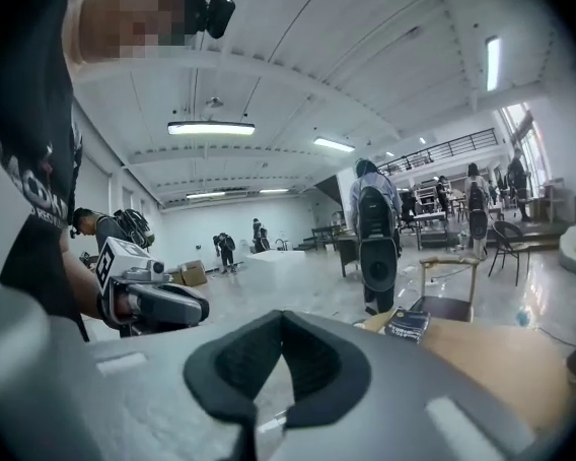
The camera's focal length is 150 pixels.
For the surface at (x=222, y=156) and the surface at (x=380, y=262), whose distance to the camera is larger?
surface at (x=222, y=156)
If I'm looking through this camera, how far away is the surface at (x=347, y=271) in centimeters?
290
Is the surface at (x=330, y=161) less than 790 cm away from where the picture was taken? Yes or no?
yes
Looking at this photo, what's the depth of the surface at (x=376, y=178) in centimeters?
125
Is the distance from the camera to the surface at (x=175, y=253) greater than the distance to the surface at (x=361, y=109)? Yes or no?
yes
